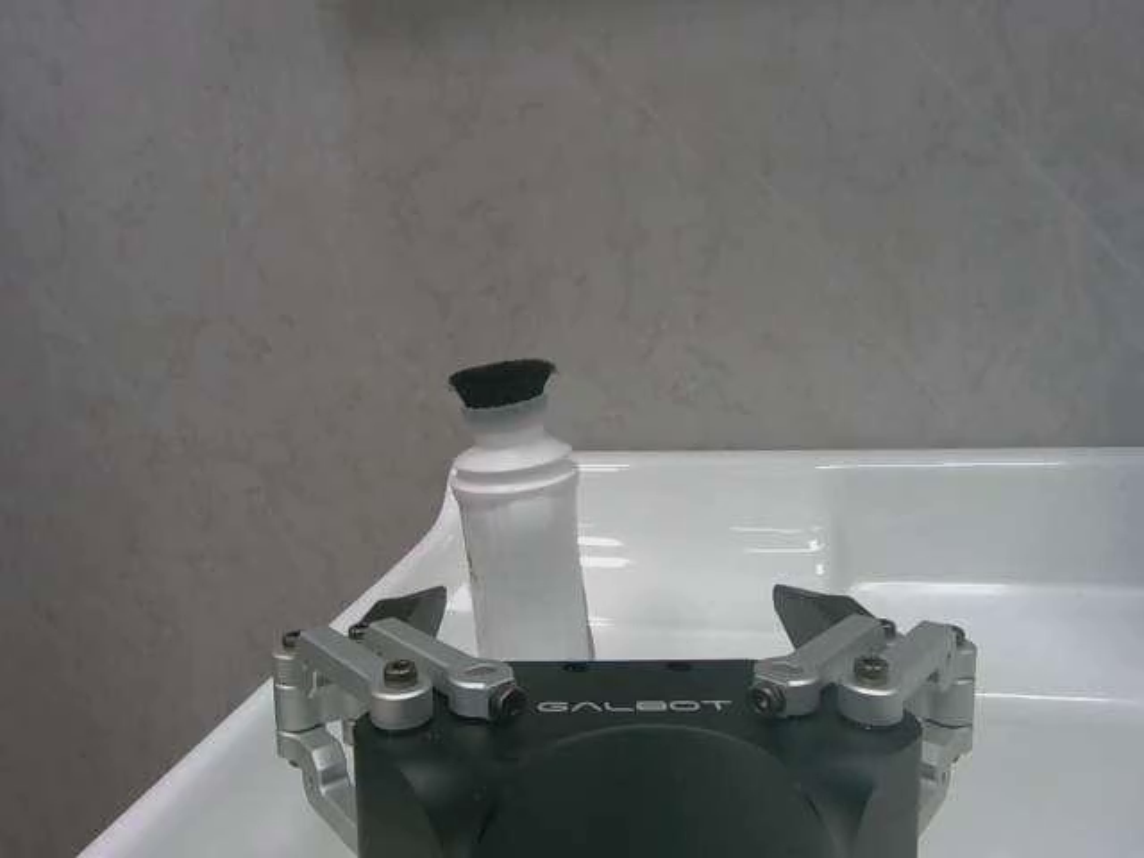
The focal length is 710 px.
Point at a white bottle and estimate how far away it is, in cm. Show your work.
Location: (513, 481)
Opposite edges: (461, 518), (575, 508)
Size in pixels = √((575 − 461)² + (518 − 508)²) = 114 px
True size ≈ 3.6 cm
Depth = focal length × true size ÷ size in pixels = 710 × 3.6 ÷ 114 = 22.4 cm
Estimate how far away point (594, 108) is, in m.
0.387
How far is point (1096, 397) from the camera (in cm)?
37.0
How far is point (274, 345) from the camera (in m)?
0.466
